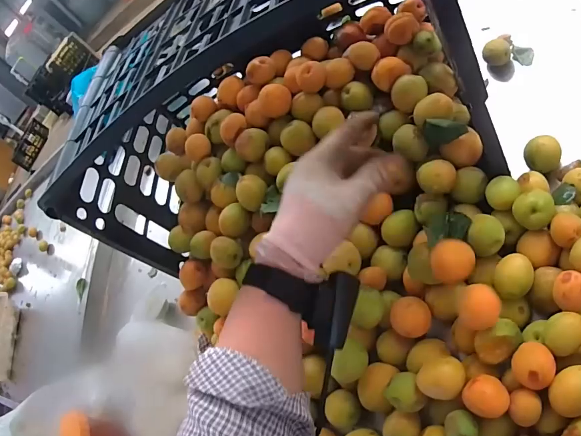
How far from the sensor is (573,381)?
0.263 metres

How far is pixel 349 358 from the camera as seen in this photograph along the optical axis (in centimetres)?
41.6

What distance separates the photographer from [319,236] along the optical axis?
337mm

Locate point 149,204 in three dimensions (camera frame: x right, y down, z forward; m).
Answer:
(-0.206, -0.021, 0.569)

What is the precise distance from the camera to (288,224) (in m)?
0.347

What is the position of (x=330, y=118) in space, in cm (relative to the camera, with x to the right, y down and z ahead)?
(4.5, -12.1, 49.3)

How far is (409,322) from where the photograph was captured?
1.313 feet

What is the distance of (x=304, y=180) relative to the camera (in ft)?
1.156

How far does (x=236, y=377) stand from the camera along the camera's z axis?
0.959ft

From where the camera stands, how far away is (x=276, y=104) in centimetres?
51.5

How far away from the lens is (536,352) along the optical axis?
0.936ft

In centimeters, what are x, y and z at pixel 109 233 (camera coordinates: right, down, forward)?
(-24.7, 1.6, 51.2)

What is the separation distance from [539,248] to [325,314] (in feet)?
0.746

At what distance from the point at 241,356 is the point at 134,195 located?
1.095ft
